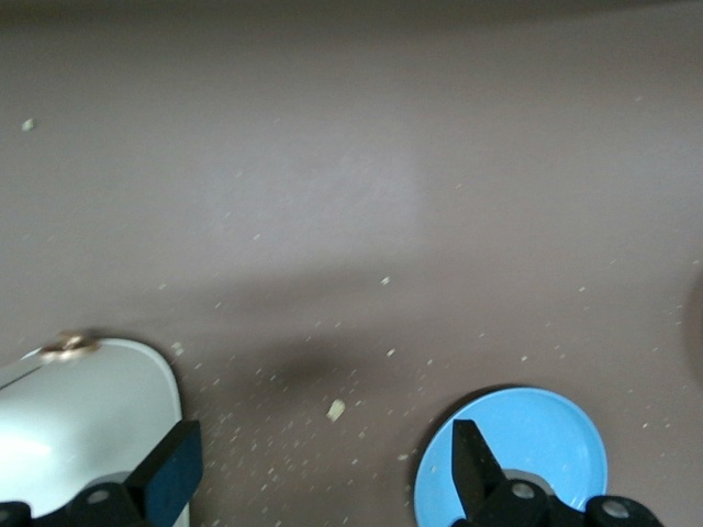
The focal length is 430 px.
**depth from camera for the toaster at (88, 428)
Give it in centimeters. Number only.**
24.4

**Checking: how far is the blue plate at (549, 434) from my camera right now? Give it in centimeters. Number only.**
43.3

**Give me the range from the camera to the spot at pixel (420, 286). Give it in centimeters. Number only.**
40.8

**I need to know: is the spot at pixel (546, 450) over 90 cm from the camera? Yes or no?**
no

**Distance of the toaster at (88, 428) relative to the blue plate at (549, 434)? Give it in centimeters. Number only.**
40.9

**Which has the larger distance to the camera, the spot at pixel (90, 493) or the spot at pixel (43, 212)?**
spot at pixel (43, 212)

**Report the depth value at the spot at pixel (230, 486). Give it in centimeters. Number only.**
39.9

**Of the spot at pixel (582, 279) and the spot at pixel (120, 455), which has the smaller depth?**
spot at pixel (120, 455)

